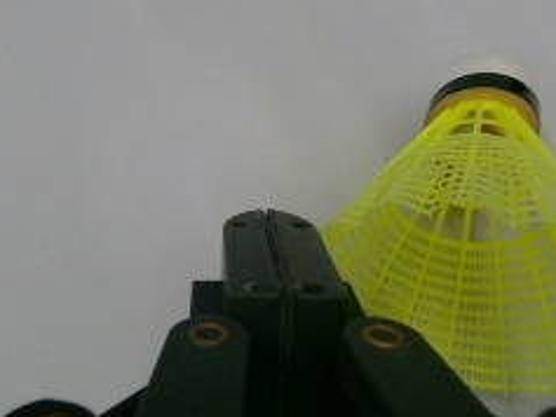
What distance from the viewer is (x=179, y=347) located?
6.7 centimetres

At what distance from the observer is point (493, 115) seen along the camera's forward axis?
0.411 feet

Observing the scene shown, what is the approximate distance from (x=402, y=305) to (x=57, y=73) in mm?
131

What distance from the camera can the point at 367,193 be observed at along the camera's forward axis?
0.14 m

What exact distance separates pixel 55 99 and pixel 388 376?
14.3 centimetres

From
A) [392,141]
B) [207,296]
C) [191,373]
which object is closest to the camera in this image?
[191,373]

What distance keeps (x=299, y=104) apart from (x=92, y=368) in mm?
98

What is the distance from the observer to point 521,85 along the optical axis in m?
0.13

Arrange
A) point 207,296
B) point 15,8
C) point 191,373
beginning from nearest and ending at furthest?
point 191,373 < point 207,296 < point 15,8

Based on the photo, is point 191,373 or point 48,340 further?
point 48,340

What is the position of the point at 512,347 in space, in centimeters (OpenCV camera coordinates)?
(5.7, 3.4, 13.2)

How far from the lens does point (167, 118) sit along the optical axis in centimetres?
15.9

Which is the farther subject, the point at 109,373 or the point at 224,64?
the point at 224,64

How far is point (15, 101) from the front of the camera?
0.16m

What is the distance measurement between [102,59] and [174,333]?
12.7cm

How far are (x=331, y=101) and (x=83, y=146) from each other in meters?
0.08

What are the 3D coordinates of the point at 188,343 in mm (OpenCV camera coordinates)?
(-12, 18, 68)

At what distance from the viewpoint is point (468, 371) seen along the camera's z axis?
0.13m

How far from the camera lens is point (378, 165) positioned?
0.499 ft

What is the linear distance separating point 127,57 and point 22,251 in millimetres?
73

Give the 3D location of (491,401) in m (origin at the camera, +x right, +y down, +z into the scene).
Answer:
(0.050, 0.046, 0.128)

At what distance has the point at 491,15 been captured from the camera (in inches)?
6.77

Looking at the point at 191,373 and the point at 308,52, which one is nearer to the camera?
the point at 191,373
